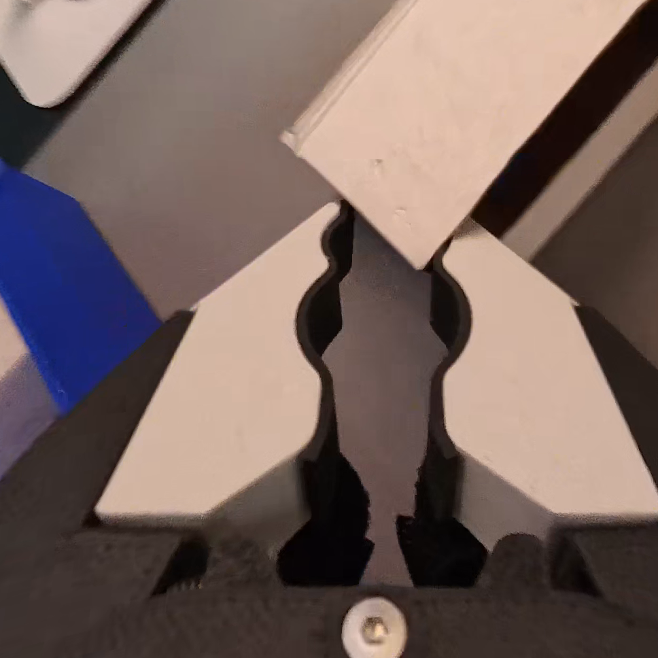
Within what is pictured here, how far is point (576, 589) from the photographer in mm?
62

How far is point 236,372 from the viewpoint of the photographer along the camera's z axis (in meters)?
0.087

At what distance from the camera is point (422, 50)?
11.7 centimetres

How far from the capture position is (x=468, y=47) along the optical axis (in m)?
0.112

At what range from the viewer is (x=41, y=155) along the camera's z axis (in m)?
0.391

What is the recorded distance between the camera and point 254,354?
0.089m

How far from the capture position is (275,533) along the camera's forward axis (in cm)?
7.8
